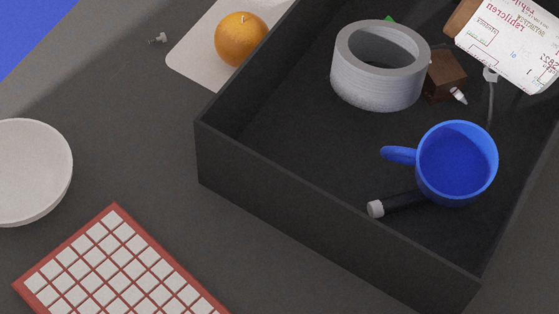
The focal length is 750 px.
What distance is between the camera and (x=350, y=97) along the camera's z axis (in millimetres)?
787

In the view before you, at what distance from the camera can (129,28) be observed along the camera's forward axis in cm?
91.4

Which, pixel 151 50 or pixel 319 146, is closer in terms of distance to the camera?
pixel 319 146

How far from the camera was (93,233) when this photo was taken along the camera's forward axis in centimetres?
75.2

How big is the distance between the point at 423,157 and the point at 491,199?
9.3 cm

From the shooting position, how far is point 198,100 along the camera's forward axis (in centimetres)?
86.4

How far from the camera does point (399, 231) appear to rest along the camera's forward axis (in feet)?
2.578

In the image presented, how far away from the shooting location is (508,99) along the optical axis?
2.898ft

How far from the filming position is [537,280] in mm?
769

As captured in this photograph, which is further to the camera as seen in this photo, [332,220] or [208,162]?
[208,162]

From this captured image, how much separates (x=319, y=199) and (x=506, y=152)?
0.278 m

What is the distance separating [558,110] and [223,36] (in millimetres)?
401

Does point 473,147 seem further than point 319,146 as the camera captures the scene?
No

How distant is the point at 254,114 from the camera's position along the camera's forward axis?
84.6 cm

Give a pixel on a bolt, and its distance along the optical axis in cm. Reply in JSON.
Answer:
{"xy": [159, 38], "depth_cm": 89.8}

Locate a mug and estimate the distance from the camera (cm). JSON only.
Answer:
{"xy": [450, 162], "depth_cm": 78.6}

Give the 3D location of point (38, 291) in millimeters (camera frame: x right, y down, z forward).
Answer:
(-233, 130, 720)

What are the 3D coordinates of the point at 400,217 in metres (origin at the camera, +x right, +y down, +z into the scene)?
(0.128, 0.064, 0.795)

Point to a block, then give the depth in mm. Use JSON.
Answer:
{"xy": [442, 76], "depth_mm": 847}

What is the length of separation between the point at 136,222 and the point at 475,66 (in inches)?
17.60
